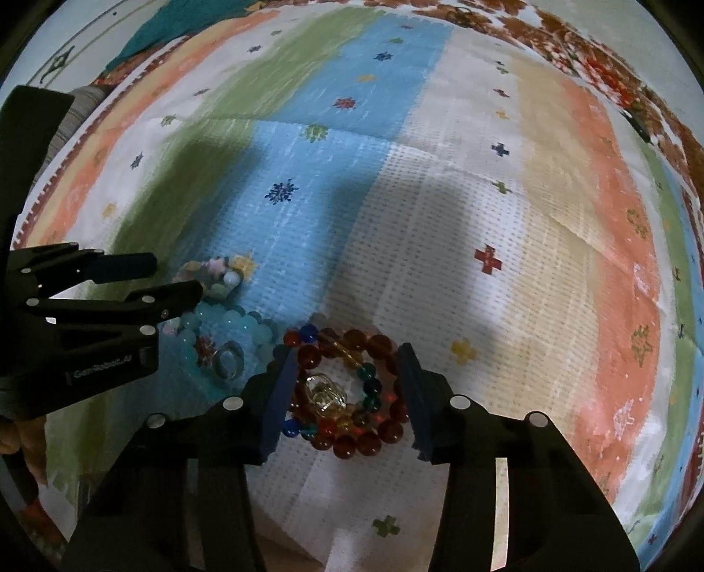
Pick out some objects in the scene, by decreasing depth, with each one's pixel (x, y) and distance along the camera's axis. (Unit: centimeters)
multicolored bead bracelet: [225, 343], 14.6 cm
silver ring: [231, 347], 14.6 cm
multicolored bead bracelet: [320, 412], 13.1 cm

